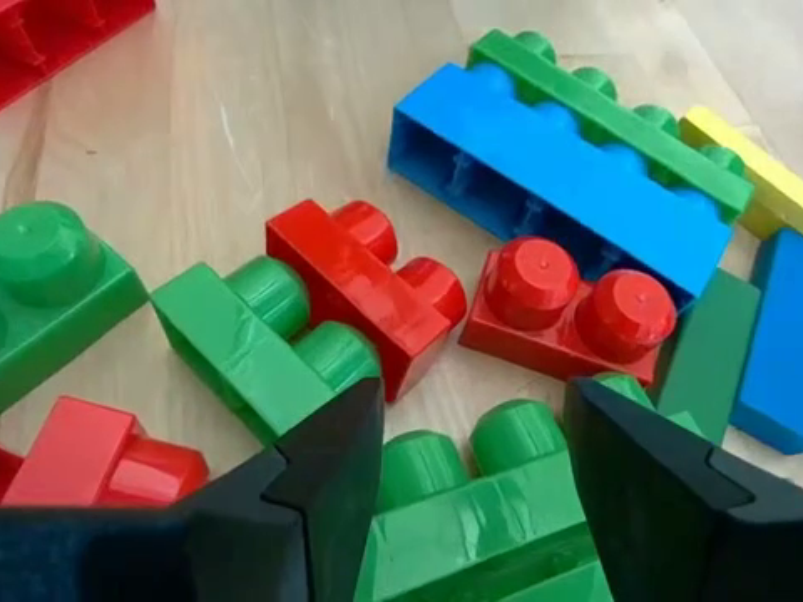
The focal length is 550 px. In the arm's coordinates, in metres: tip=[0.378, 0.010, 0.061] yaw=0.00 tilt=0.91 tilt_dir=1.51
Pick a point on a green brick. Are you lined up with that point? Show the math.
Green brick: at (472, 494)
Going straight down, the gripper lands at: (451, 459)
Error right in the picture ≈ 0.005 m
Error up in the picture ≈ -0.010 m
Picture right, in the arm's axes = (cos(yaw), sin(yaw)) = (cos(0.00), sin(0.00)) = (1.000, 0.000)
Picture up, in the arm's axes = (-sin(yaw), cos(yaw)) = (0.000, 1.000)
Move = error right · picture right + error up · picture up = 0.005 · (1.000, 0.000) + (-0.010) · (0.000, 1.000) = (0.005, -0.010) m
Goal = tip + move = (0.378, 0.010) + (0.005, -0.010) = (0.383, 0.000) m
Length of the move = √(0.005² + (-0.010)²) = 0.011 m
Lined up (within 0.02 m)? 0.011 < 0.02, so yes
